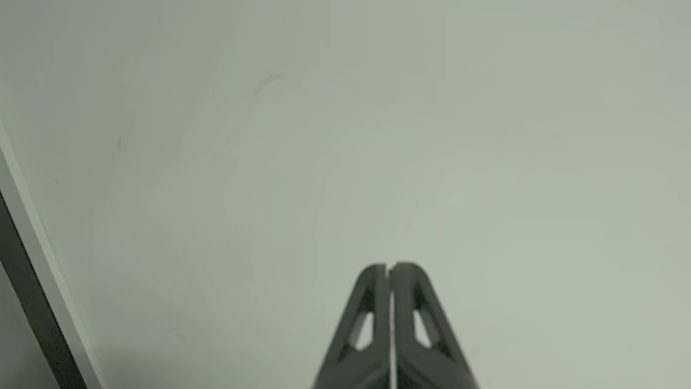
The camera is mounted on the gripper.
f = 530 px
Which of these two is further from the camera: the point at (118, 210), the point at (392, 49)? The point at (118, 210).
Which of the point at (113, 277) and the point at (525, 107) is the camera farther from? The point at (113, 277).
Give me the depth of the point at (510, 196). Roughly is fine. ~59 centimeters.
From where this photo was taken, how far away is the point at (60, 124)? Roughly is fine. ~60 centimeters.
